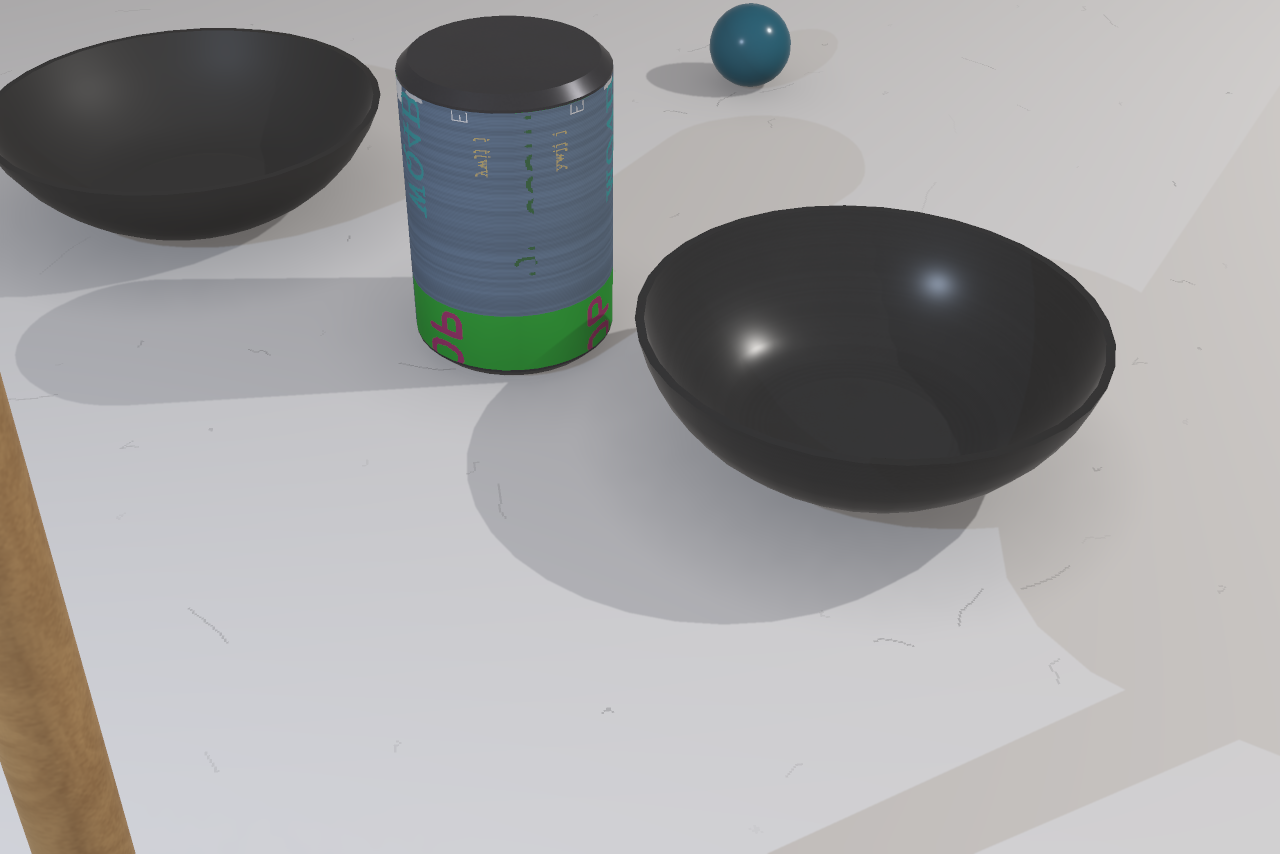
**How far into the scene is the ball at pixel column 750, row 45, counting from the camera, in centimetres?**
74.2

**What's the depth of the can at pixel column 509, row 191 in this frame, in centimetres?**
51.6

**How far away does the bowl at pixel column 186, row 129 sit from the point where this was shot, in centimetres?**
70.3

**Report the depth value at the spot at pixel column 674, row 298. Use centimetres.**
53.8

